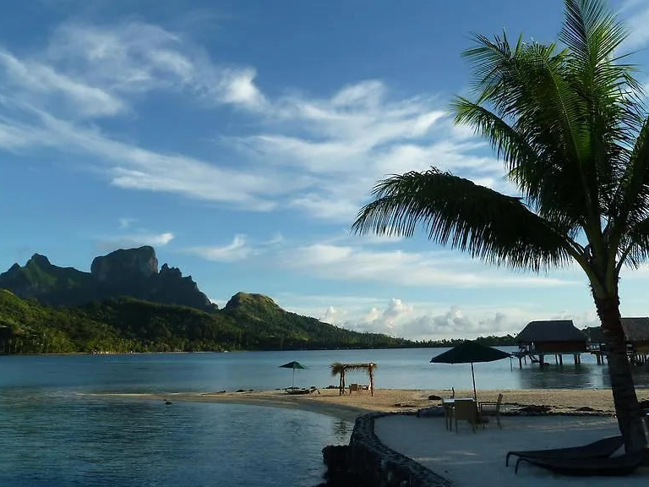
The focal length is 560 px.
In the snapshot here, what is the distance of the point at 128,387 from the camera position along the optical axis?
148 ft

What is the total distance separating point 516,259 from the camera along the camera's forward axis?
9.17 metres

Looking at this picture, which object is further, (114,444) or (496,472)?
(114,444)

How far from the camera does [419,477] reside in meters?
7.57

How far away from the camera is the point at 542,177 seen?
8.22 meters

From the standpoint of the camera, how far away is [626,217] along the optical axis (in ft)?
26.7

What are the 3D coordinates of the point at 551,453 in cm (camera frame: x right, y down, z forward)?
(325, 301, 812)

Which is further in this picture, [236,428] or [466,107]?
[236,428]

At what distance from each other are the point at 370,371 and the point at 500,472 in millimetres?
25684

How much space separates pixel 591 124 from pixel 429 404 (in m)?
19.7

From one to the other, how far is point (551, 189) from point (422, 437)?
591 cm

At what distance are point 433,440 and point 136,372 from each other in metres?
68.7

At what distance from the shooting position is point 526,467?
26.7 ft

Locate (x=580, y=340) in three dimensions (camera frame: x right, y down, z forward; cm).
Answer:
(2675, 1014, 5945)

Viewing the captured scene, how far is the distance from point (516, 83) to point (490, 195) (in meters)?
1.78

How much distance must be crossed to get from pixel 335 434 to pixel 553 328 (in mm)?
48205

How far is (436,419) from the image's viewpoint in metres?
14.1

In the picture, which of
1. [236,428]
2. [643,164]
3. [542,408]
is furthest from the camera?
[236,428]

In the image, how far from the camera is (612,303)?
7976 mm

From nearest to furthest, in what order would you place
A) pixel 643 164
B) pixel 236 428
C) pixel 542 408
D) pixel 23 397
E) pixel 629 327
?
pixel 643 164 → pixel 542 408 → pixel 236 428 → pixel 23 397 → pixel 629 327

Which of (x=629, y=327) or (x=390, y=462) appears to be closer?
(x=390, y=462)

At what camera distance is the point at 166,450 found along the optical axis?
56.1ft

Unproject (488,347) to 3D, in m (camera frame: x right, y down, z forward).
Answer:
(3.73, 2.37, 12.87)
